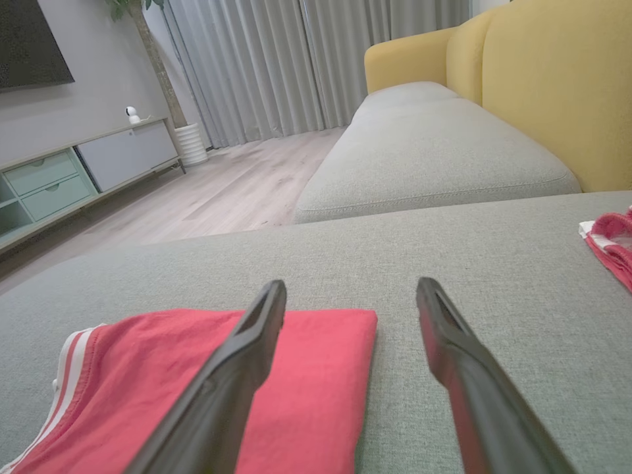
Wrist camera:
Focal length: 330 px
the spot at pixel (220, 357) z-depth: 0.08 m
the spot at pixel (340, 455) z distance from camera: 0.15 m
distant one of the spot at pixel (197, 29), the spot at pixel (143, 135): The spot at pixel (197, 29)
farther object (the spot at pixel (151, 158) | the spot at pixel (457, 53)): The spot at pixel (151, 158)
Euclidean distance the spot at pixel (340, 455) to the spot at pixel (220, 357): 0.11 m
